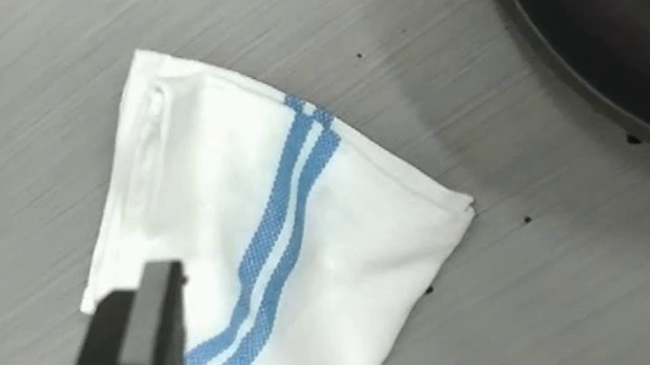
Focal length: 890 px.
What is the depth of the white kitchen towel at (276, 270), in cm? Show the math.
Real size ≈ 15.3 cm
Edge pixels: (112, 172), (393, 339)
Size in the image = √((393 − 112)² + (339 − 172)²) = 327 px
Depth = focal length × real size / size in the image = 890 × 15.3 / 327 = 41.6 cm
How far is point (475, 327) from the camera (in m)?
0.44
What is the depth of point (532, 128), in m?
0.40
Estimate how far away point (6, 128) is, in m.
0.41
